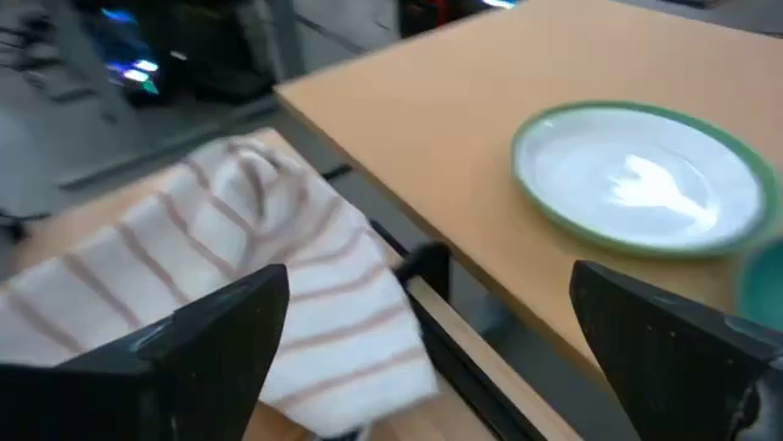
The white plate seen at x=627, y=169 is the destination. Which way should the striped towel seen at x=242, y=213 be pushed: left or right? Right
Is the striped towel seen at x=242, y=213 farther from the camera than the white plate seen at x=627, y=169? Answer farther if so, closer if not. Closer
